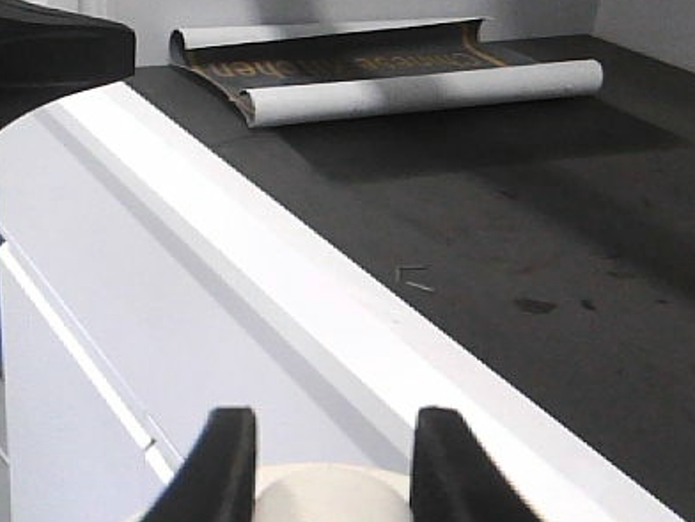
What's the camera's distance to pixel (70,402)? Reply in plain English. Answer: I'd estimate 85.9cm.
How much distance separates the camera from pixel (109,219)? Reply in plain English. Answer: About 69.1cm from the camera.
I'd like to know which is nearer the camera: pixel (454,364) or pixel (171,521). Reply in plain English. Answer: Pixel (171,521), by the look of it.
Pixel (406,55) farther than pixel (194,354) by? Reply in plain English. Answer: Depth difference is 35.9cm.
